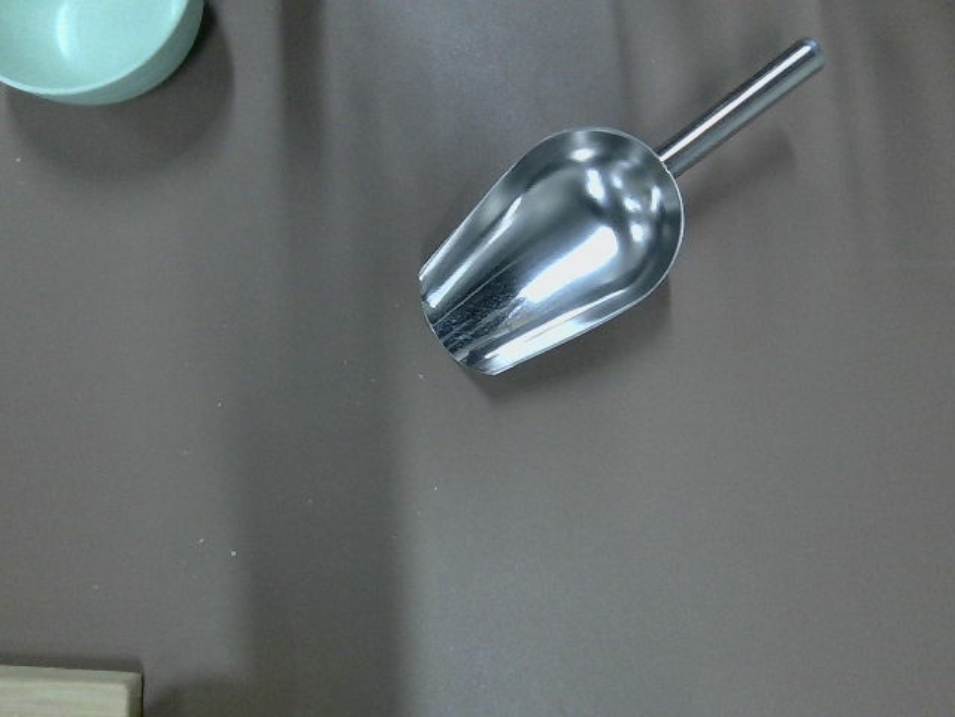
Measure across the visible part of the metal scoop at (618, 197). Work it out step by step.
Actual size ≈ 24.0 cm
Endpoints: (444, 343), (808, 39)
Size in the image = √((808 - 444)² + (343 - 39)²) = 474 px
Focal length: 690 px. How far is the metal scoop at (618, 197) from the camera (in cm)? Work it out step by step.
Distance = focal length · actual size / size in the image = 690 · 24.0 / 474 = 34.9 cm
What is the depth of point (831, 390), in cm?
38.1
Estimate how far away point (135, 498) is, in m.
0.388
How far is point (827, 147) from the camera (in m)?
0.391
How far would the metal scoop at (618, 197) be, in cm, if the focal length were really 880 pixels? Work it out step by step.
Distance = focal length · actual size / size in the image = 880 · 24.0 / 474 = 44.6 cm
